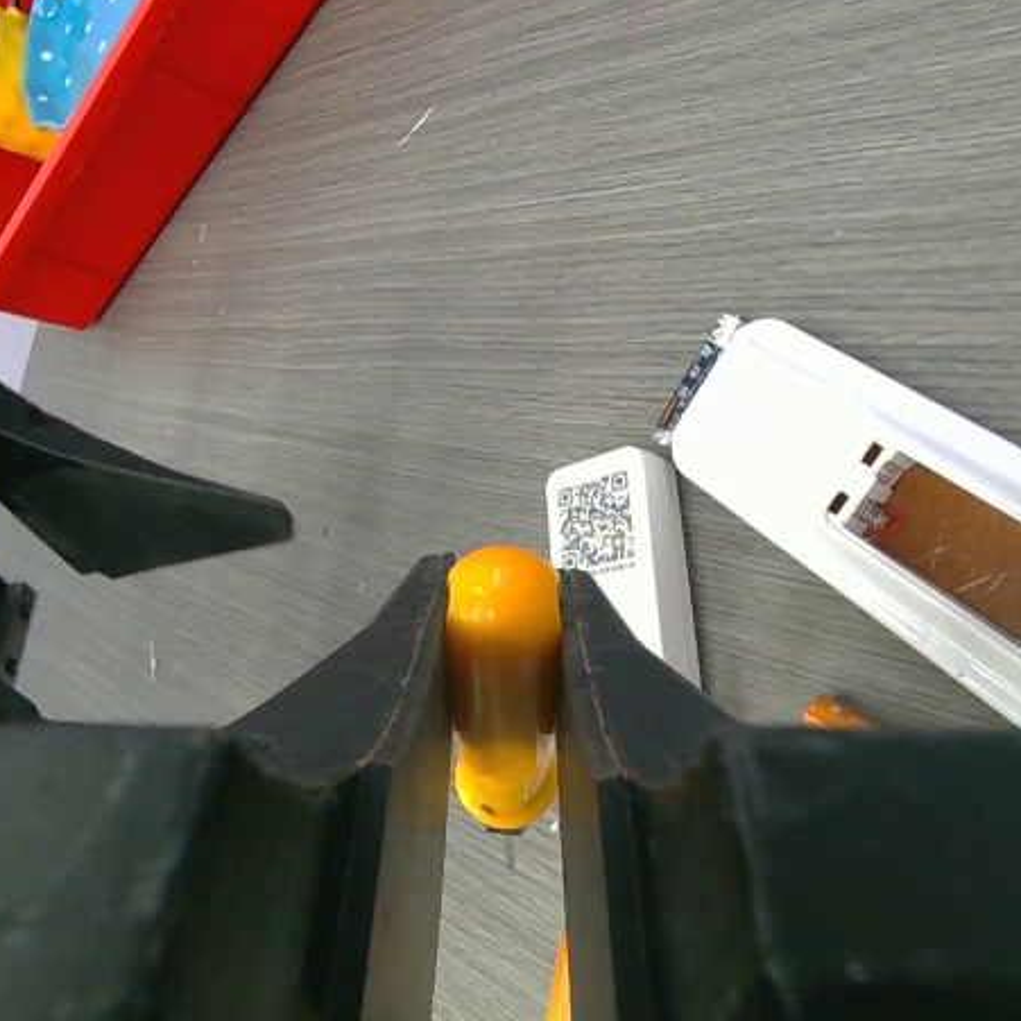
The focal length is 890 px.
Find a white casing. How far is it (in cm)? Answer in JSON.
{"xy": [777, 431], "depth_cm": 22.1}
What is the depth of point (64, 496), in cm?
26.5
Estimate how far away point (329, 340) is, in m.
0.399
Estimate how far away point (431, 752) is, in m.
0.081
